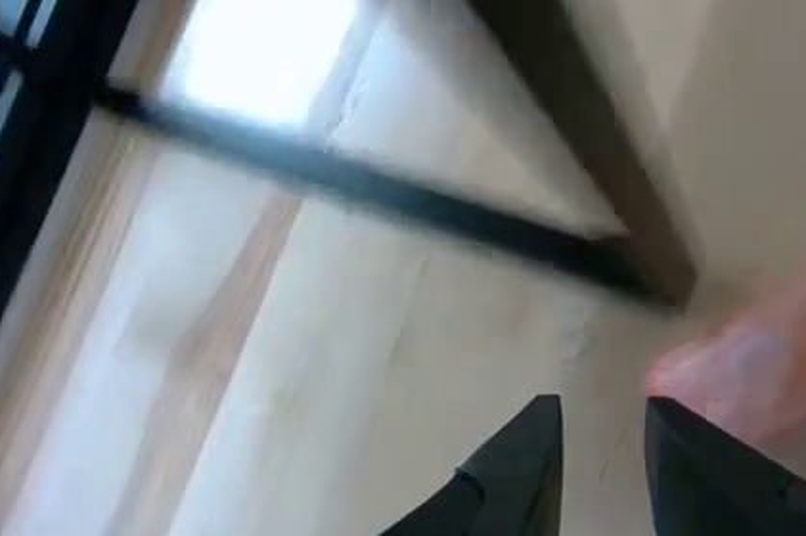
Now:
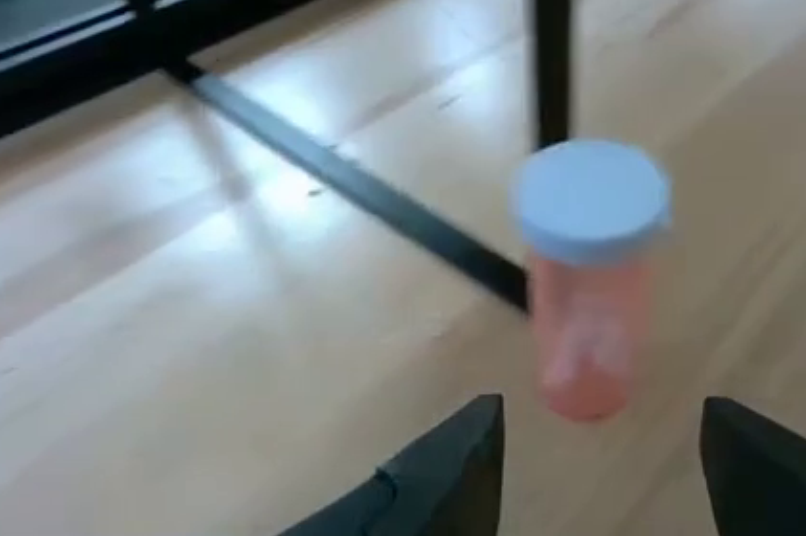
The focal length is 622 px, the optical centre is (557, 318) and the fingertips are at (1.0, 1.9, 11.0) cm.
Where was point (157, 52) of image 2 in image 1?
[79, 85]
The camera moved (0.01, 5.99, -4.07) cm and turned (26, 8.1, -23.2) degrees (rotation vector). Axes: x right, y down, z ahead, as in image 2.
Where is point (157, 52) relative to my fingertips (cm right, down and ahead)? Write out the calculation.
Same point in image 1: (79, 85)
Lens distortion: small
Without the rotation = (79, 85) rotated by (-26, -8.1, 23.2) degrees = (78, 181)
Disparity in y = 181 - 52 = 129 px
Pixels from centre = 181 - 318 = -137 px
Depth = (focal length × move down - pixels from centre × move ahead) / disparity = (622 × 5.99 - (-137) × (-4.07)) / 129 = (3725.78 - 557.59) / 129 = 3168.19 / 129 = 24.6 cm
Right of the camera ≈ -16.0 cm
Down from the camera ≈ -10.7 cm
Offset = (right, down, depth) - fingertips = (-16.0, -10.7, 24.6) - (1.0, 1.9, 11.0) = (-17.0, -12.6, 13.6) cm
Between the fingers? no
